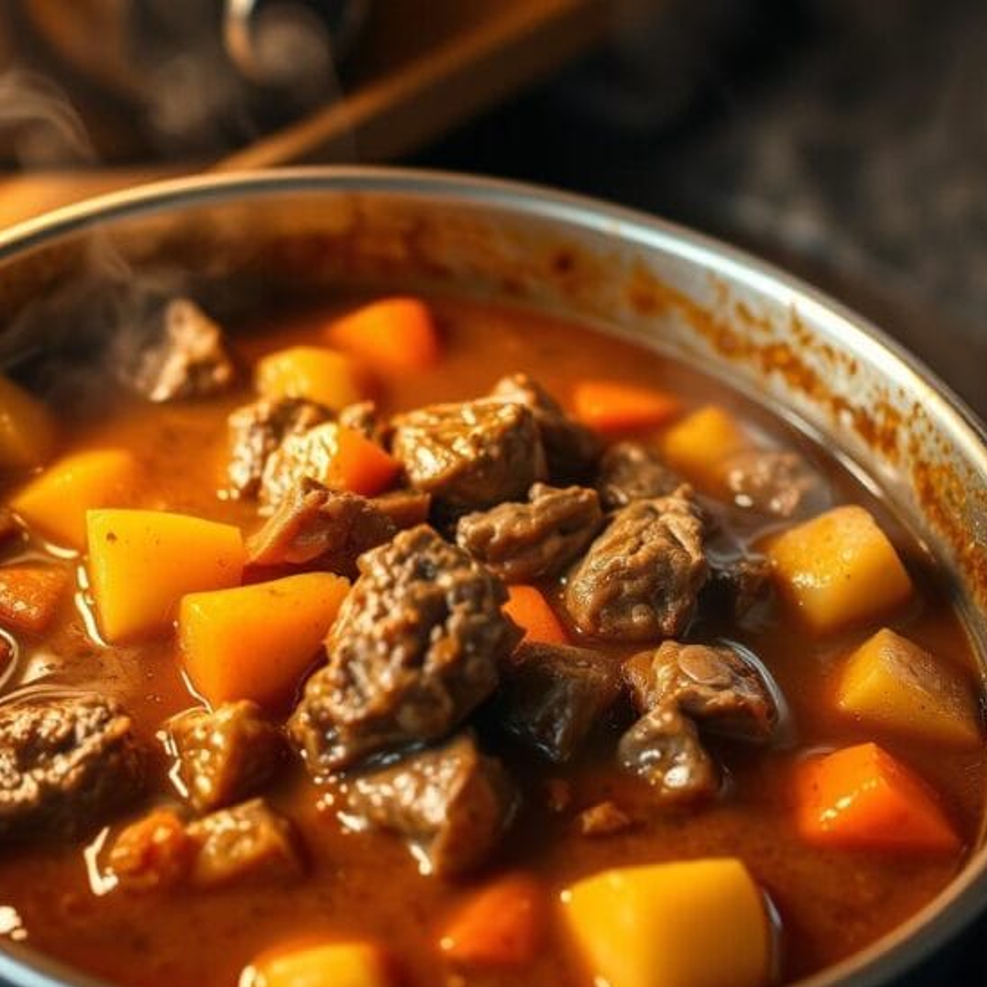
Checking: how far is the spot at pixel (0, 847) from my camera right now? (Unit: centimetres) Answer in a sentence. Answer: The depth of the spot at pixel (0, 847) is 46 centimetres.
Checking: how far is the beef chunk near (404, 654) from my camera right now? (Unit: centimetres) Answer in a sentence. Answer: The depth of the beef chunk near (404, 654) is 46 centimetres.
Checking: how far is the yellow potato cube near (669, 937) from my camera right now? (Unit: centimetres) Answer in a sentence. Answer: The depth of the yellow potato cube near (669, 937) is 44 centimetres.
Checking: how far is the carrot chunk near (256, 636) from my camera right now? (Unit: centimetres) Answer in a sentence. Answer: The depth of the carrot chunk near (256, 636) is 49 centimetres.
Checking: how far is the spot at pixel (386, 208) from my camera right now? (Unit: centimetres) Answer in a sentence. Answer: The depth of the spot at pixel (386, 208) is 58 centimetres.
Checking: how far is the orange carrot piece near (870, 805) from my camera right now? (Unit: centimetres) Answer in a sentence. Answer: The depth of the orange carrot piece near (870, 805) is 47 centimetres.
